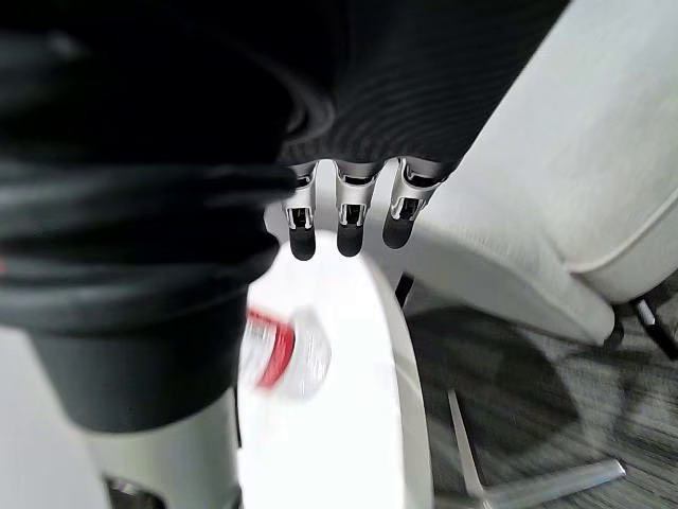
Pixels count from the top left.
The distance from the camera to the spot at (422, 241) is 35.4 cm.
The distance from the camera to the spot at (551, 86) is 35.6 cm.
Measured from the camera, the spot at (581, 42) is 34.3 cm away.
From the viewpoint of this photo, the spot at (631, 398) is 51.4 cm away.
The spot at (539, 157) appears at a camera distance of 34.1 cm.
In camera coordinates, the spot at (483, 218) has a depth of 32.3 cm.
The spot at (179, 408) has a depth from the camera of 6.1 cm.
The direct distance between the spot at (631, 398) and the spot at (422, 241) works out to 48.5 cm.
